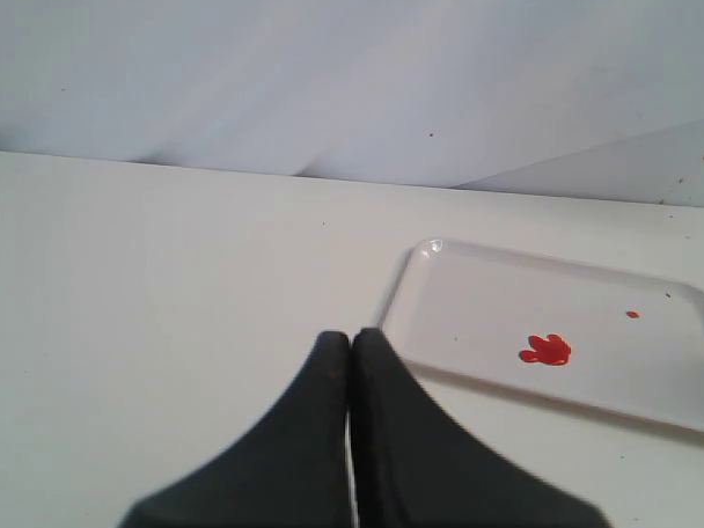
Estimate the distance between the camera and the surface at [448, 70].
56.4 cm.
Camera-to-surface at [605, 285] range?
50.3 cm.
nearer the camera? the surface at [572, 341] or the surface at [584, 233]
The surface at [572, 341].
